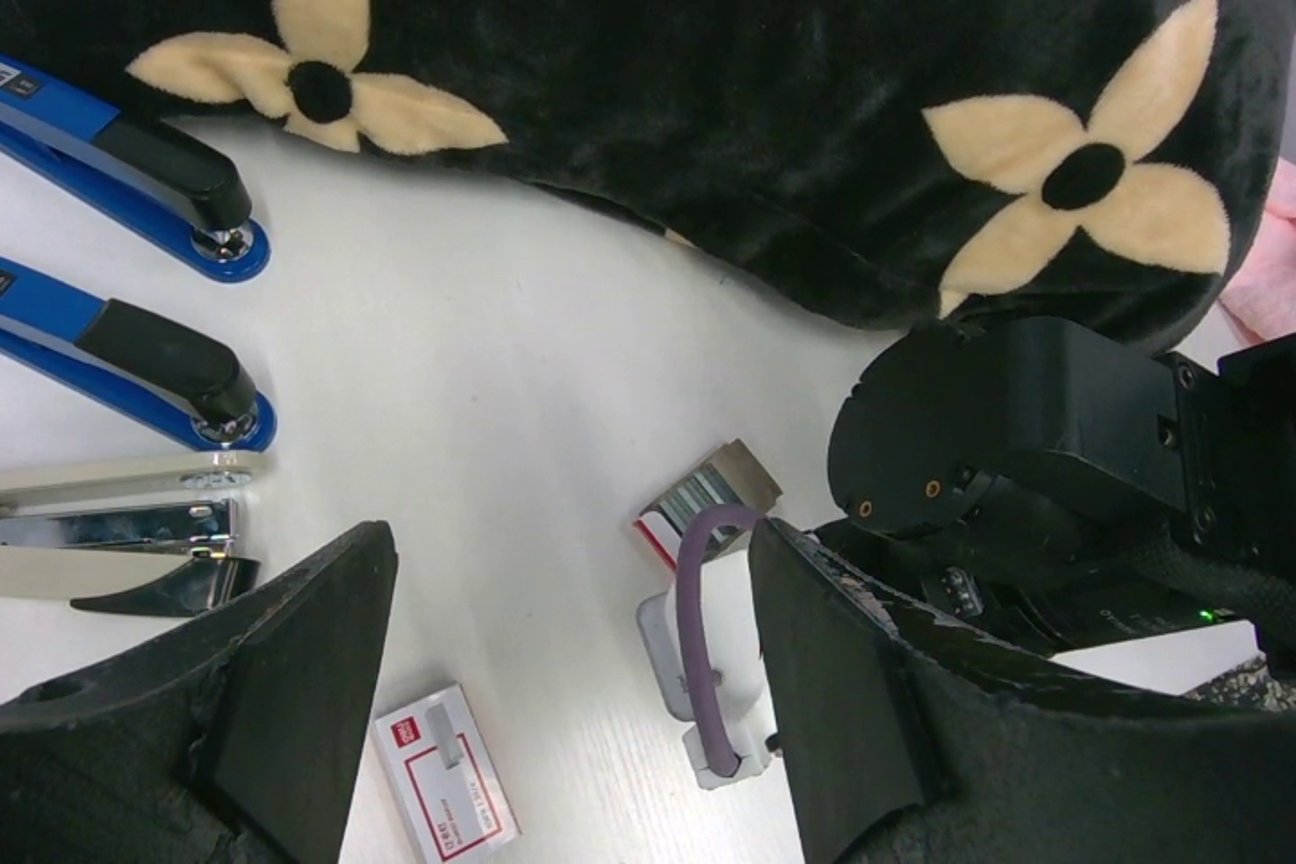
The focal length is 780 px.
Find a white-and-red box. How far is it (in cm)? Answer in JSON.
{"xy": [438, 765], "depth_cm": 32.2}
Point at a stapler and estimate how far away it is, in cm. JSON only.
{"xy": [121, 161], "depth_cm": 33.2}
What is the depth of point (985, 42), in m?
0.33
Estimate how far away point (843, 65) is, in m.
0.34
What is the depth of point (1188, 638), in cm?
45.6
